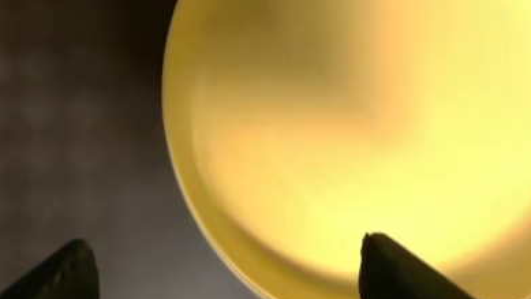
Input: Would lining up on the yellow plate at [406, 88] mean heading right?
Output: Yes.
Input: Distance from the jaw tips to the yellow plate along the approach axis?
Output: 96 mm.
